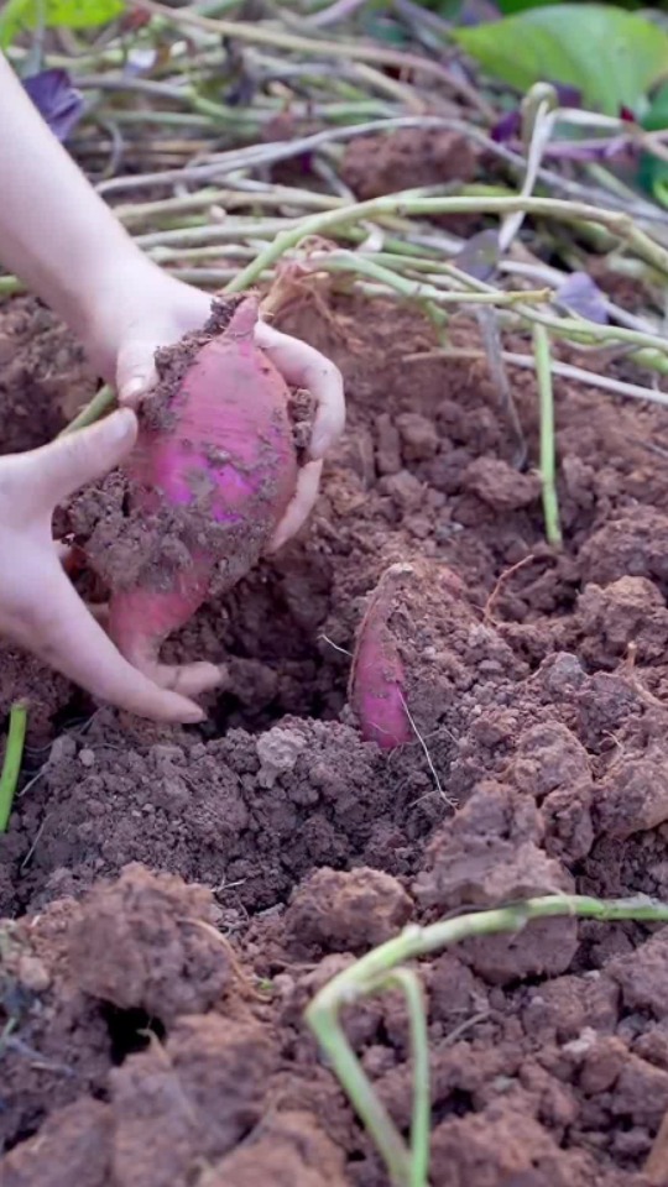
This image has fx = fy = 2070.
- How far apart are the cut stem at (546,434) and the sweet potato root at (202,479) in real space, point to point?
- approx. 227 millimeters
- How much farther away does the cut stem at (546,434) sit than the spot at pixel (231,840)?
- approx. 158 millimeters
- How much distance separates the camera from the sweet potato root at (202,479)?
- approx. 893 millimeters
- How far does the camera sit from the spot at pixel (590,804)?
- approx. 854 millimeters
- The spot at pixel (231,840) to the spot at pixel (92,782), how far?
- approx. 66 millimeters
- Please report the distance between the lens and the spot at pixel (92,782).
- approx. 896 millimeters
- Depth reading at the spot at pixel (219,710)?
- approx. 977 millimeters
